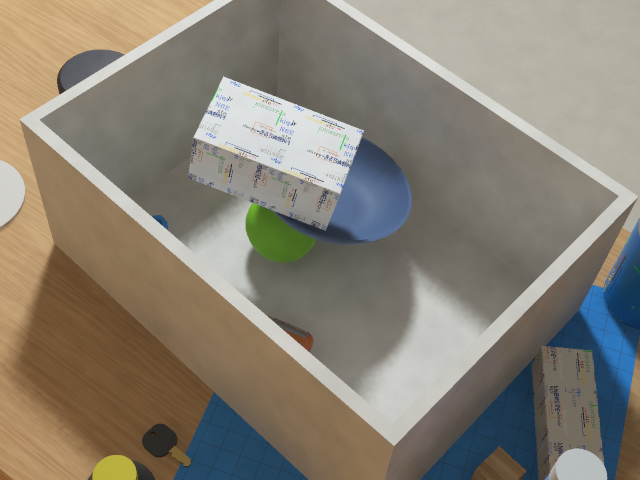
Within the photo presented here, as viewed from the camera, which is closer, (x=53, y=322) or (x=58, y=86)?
(x=53, y=322)

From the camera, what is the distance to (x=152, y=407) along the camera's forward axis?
821 mm

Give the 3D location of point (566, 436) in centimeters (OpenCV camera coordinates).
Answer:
(20.1, 16.0, 78.6)

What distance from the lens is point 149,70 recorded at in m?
0.848

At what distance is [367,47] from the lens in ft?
2.896

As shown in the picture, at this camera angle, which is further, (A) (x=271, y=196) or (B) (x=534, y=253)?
(B) (x=534, y=253)

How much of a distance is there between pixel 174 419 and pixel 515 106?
4.994ft

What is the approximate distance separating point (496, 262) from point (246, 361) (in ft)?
1.007

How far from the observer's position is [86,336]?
0.857 metres

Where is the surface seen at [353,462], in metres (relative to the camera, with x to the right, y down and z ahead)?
(0.024, 0.161, 0.698)

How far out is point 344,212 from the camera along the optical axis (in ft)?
2.867

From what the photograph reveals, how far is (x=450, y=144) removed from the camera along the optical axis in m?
0.879

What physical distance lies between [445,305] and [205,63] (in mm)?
319

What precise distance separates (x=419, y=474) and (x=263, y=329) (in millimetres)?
202

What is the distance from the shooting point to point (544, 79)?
221.4 cm

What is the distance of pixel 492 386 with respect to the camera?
0.789 m
